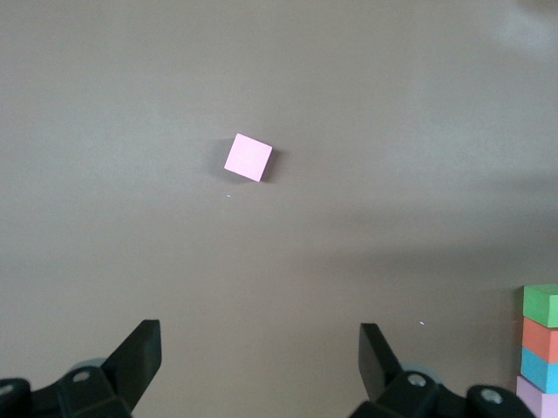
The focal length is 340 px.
(1) Estimate depth: the pink block near (248, 156).
[1] 27.0 cm
[2] 13.5 cm
[3] 107.1 cm
[4] 53.8 cm
Solution: 4
(2) For alignment with the pink block near (248, 156), how should the TCP move sideways and vertically in the tool frame?
[1] 4.3 cm right, 11.9 cm up
[2] 4.3 cm right, 11.9 cm down
[3] 4.3 cm left, 11.9 cm down
[4] 4.3 cm left, 11.9 cm up
Solution: 4
